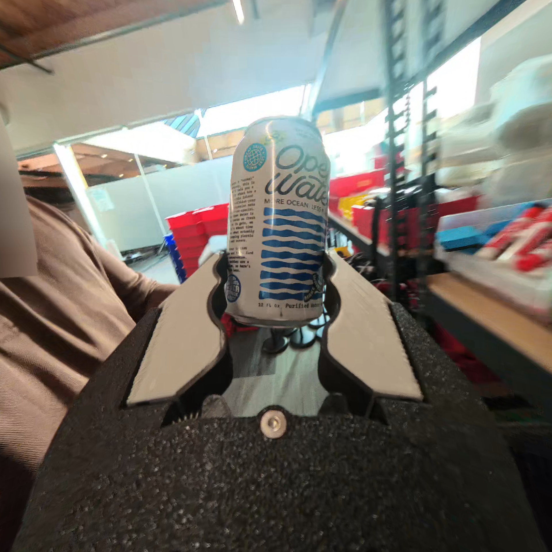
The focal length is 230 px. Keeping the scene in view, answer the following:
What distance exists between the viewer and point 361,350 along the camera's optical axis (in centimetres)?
7.4

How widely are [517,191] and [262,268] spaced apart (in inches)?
28.89

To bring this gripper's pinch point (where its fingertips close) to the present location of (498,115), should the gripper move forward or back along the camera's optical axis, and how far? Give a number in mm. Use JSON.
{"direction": "forward", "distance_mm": 369}

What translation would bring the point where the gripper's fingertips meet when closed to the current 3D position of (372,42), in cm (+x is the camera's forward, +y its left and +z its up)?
(63.9, -33.0, 78.3)

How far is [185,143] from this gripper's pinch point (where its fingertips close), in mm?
3671

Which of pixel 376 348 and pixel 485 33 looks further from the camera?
pixel 485 33

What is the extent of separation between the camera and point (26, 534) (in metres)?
0.040

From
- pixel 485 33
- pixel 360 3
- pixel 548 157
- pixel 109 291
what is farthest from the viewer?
pixel 485 33

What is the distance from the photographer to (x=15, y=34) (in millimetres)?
2548

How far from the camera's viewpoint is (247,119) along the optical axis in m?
3.044

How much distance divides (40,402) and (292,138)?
0.333 metres

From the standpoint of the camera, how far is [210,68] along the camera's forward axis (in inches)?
101.49

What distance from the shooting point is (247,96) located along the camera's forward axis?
2.664 metres

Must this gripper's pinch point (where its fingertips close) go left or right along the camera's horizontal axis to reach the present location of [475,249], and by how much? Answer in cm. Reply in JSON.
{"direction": "right", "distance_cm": 33.7}

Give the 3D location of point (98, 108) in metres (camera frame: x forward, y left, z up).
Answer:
(2.756, 2.113, 1.990)

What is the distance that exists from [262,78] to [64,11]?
212.7 centimetres

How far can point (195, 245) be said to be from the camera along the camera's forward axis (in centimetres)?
212.3

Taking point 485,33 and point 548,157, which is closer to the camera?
point 548,157

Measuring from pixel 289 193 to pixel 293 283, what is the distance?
0.048 meters

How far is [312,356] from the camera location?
195.3cm

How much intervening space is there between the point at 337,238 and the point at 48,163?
13.109 feet

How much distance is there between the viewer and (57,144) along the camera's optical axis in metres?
2.941

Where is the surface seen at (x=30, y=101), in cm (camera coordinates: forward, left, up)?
(274.9, 292.0, 207.0)

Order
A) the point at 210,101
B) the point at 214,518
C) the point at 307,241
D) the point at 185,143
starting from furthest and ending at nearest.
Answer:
the point at 185,143
the point at 210,101
the point at 307,241
the point at 214,518

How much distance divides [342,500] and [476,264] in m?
0.434

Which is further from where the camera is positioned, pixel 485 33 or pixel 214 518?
pixel 485 33

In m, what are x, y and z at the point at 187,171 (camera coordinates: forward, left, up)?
(3.024, 1.154, 1.365)
